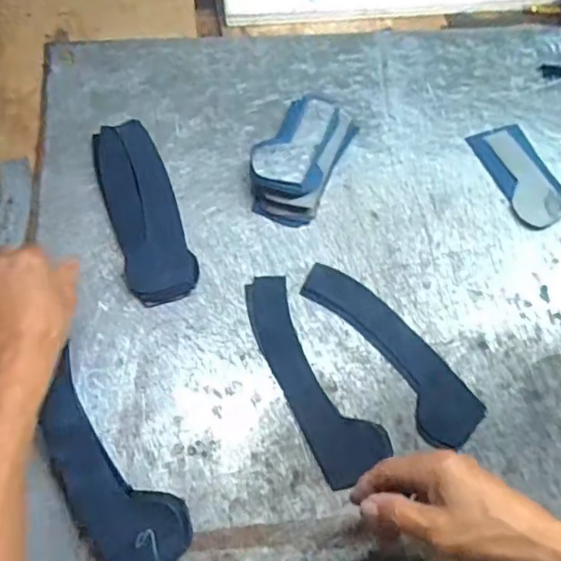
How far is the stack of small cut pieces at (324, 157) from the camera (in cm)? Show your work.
Edge pixels: (326, 98), (266, 217)
Actual size ≈ 14.6 cm
Size in the image = √((326 - 266)² + (217 - 98)²) = 133 px
Focal length ≈ 580 px
Distance = focal length · actual size / size in the image = 580 · 14.6 / 133 = 63.7 cm
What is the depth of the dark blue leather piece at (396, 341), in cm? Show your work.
Edge pixels: (313, 267), (469, 438)
Actual size ≈ 22.0 cm
Size in the image = √((469 - 313)² + (438 - 267)²) = 231 px
Distance = focal length · actual size / size in the image = 580 · 22.0 / 231 = 55.2 cm
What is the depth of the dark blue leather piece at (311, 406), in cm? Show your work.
Edge pixels: (256, 276), (361, 475)
Actual size ≈ 21.0 cm
Size in the image = √((361 - 256)² + (475 - 276)²) = 225 px
Distance = focal length · actual size / size in the image = 580 · 21.0 / 225 = 54.1 cm
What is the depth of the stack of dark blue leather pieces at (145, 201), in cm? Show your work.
Edge pixels: (120, 124), (169, 301)
Actual size ≈ 19.2 cm
Size in the image = √((169 - 120)² + (301 - 124)²) = 184 px
Distance = focal length · actual size / size in the image = 580 · 19.2 / 184 = 60.5 cm
